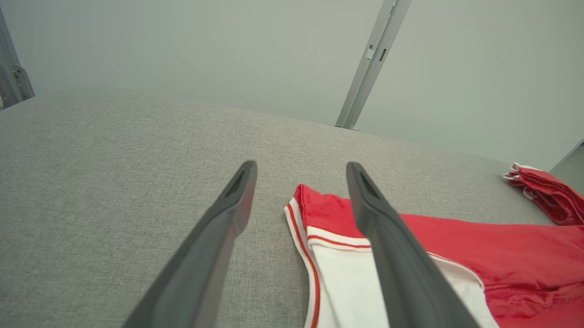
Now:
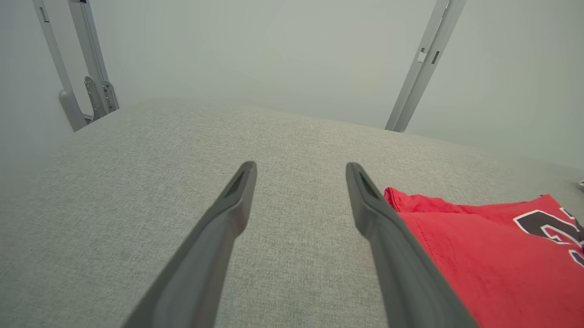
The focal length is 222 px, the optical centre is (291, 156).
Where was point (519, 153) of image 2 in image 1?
[454, 146]
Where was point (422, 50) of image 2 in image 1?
[371, 47]
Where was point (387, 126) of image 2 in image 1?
[337, 121]
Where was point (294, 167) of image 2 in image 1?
[229, 172]
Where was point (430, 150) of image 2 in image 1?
[373, 147]
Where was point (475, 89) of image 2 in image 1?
[417, 86]
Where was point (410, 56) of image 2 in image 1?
[359, 52]
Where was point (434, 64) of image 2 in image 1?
[381, 61]
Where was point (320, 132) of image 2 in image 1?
[264, 130]
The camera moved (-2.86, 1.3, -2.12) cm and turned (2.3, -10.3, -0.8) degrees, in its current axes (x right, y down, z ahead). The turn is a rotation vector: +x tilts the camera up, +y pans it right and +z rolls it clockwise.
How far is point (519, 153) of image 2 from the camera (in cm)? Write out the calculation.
Match in image 1: (454, 146)
Lens distortion: too large to triangulate
Depth by eye ≈ 75.2 cm
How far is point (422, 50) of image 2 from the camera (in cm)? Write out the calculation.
Match in image 1: (371, 47)
Lens distortion: small
With the camera's turn undone = (371, 47) rotated by (-2.3, 10.3, 0.8) degrees = (419, 50)
Parallax in x = 419 - 422 = -3 px, too small to triangulate
Depth by eye ≈ 61.8 cm
